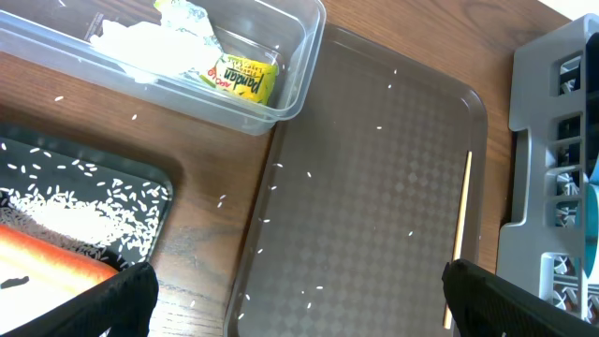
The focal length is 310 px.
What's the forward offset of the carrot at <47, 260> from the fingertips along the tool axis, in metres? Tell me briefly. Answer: Roughly 0.116 m.
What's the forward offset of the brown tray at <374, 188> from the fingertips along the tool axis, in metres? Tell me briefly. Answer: Roughly 0.260 m.
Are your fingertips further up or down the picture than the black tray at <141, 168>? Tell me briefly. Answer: In the picture, the fingertips appear further down.
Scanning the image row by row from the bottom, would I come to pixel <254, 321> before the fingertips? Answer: Yes.
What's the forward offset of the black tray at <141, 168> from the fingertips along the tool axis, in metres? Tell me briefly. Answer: Roughly 0.198 m.
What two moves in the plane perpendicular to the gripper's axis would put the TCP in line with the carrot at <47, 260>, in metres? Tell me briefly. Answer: It's 0.208 m left and 0.103 m down.
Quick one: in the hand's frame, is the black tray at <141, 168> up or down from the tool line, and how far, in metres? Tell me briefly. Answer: Go 0.060 m down.
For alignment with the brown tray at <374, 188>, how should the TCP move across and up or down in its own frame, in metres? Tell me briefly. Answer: Move 0.091 m right and 0.117 m down.
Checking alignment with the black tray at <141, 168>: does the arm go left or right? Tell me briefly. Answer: left
